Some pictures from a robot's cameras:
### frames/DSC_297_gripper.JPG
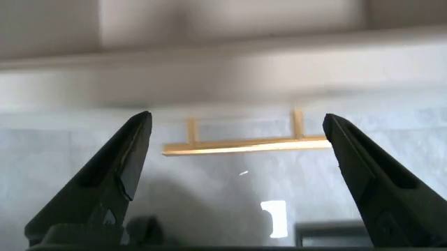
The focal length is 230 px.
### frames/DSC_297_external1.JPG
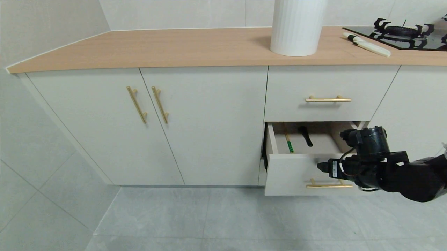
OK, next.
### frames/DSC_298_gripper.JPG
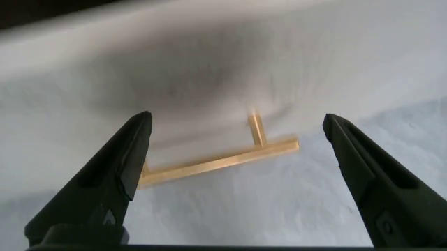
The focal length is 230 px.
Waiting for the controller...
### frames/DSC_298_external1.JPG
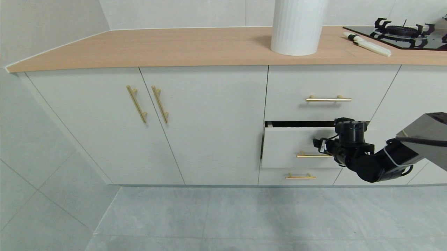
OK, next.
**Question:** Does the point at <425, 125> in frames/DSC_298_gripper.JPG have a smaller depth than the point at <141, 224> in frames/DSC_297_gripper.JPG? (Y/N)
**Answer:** N

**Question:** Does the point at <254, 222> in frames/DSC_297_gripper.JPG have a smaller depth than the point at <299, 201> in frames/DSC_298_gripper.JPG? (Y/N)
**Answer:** Y

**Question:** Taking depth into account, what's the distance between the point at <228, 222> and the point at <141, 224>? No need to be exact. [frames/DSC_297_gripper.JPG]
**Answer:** 106 mm

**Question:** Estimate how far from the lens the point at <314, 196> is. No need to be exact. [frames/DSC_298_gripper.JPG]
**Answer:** 608 mm

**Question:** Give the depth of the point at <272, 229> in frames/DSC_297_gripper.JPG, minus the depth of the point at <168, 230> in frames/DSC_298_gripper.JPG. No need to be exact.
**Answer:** -357 mm

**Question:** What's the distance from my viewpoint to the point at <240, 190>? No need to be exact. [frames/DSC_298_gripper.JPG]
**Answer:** 633 mm

